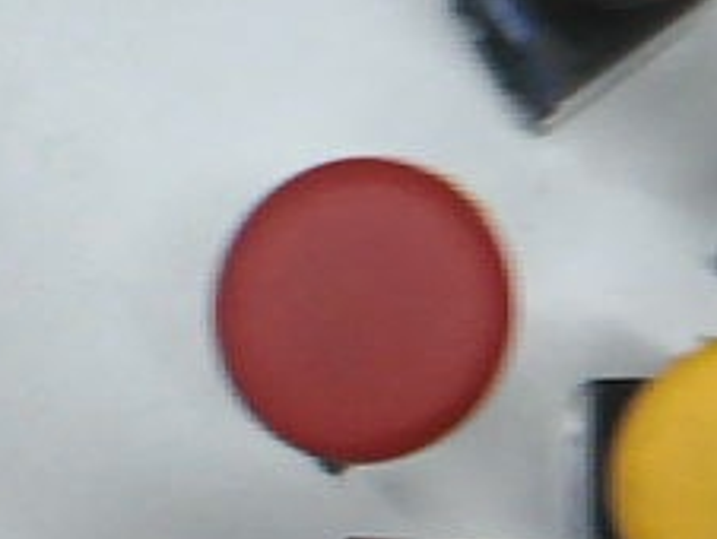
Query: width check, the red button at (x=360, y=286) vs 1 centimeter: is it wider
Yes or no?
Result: Yes
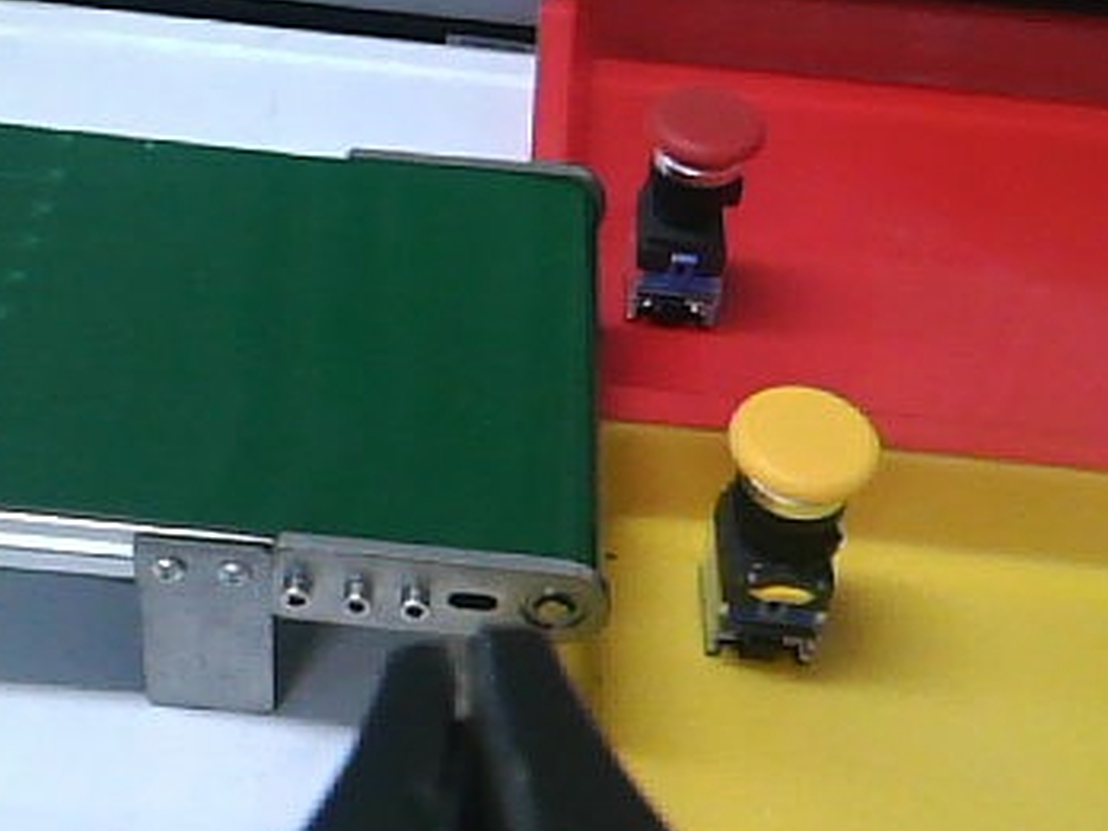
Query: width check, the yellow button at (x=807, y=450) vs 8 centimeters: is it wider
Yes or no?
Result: No
